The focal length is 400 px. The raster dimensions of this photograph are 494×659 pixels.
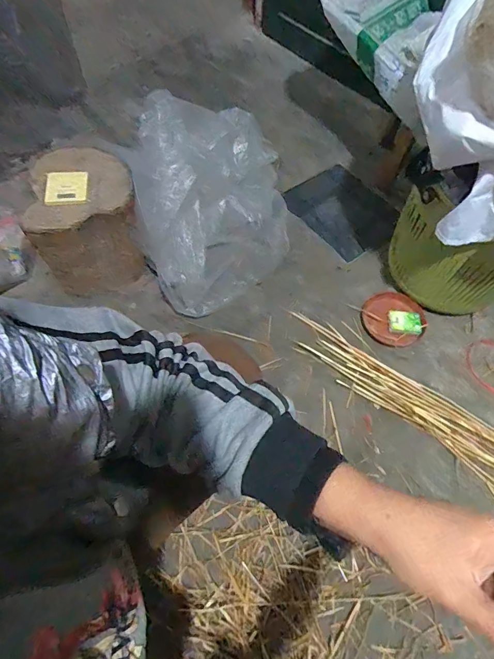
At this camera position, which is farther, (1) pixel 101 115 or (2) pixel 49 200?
(1) pixel 101 115

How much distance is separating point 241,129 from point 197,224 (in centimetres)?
35.9

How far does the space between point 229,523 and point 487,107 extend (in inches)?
31.00

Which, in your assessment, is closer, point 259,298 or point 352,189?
point 259,298

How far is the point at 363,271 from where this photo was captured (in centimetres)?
105.7

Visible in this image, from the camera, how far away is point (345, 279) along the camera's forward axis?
1.04 metres

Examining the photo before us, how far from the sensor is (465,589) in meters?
0.24

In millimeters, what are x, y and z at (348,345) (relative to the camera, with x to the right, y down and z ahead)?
(238, 37, 932)

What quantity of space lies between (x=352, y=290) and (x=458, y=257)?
283 mm

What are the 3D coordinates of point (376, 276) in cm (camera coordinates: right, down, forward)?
(34.8, -14.2, 106.1)

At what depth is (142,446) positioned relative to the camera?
336 millimetres

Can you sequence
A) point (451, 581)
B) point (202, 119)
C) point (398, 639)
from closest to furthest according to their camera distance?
1. point (451, 581)
2. point (398, 639)
3. point (202, 119)

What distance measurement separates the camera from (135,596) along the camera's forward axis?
297 mm

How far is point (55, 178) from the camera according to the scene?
75.1cm

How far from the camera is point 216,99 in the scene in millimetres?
1372

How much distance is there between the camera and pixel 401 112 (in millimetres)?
995

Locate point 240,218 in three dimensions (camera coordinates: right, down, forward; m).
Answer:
(-0.018, -0.283, 1.011)

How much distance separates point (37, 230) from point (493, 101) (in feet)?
2.46

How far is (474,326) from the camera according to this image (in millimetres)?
978

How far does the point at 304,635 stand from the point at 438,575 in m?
0.55

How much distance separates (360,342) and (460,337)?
24.8 centimetres

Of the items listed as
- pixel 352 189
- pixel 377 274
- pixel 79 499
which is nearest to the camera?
pixel 79 499
